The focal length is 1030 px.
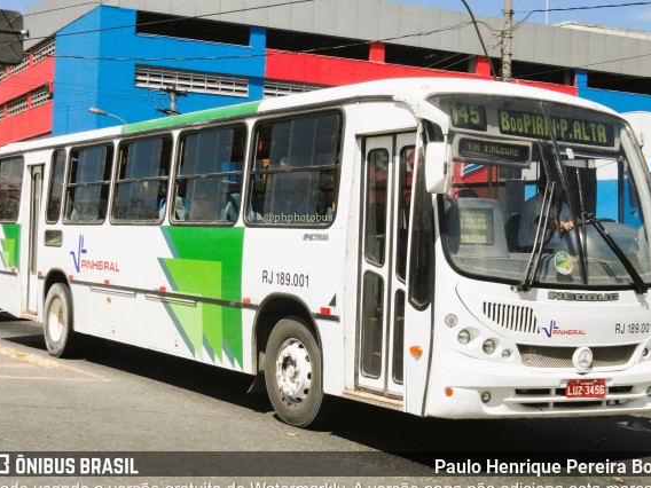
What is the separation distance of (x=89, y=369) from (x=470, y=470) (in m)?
6.70

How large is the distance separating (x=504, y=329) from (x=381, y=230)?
1.42 metres

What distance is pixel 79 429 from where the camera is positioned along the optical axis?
8.74 m

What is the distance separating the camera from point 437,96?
7.88 metres

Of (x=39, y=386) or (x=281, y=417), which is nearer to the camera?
(x=281, y=417)

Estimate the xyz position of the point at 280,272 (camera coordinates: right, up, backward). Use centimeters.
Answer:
(-41, -26, -941)

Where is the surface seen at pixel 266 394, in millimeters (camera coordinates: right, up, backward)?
(-651, -1662, -11316)

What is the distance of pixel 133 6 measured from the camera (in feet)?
151

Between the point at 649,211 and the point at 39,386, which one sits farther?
the point at 39,386

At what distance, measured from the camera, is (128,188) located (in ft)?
40.7

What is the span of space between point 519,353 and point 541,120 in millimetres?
1919

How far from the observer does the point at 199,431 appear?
883 cm

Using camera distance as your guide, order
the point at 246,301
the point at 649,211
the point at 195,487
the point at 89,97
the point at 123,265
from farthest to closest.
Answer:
1. the point at 89,97
2. the point at 123,265
3. the point at 246,301
4. the point at 649,211
5. the point at 195,487

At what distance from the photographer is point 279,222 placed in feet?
31.3

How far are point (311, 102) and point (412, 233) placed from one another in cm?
207

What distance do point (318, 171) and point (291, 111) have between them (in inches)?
31.6

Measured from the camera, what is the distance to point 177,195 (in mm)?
11306

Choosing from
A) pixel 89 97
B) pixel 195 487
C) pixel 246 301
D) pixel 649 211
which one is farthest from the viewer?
pixel 89 97

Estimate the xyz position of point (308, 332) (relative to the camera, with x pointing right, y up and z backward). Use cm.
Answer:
(-15, -78, -899)

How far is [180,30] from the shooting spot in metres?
48.7

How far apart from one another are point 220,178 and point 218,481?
13.9 ft

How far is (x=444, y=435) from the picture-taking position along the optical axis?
29.8 ft

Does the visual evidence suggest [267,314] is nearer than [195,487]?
No
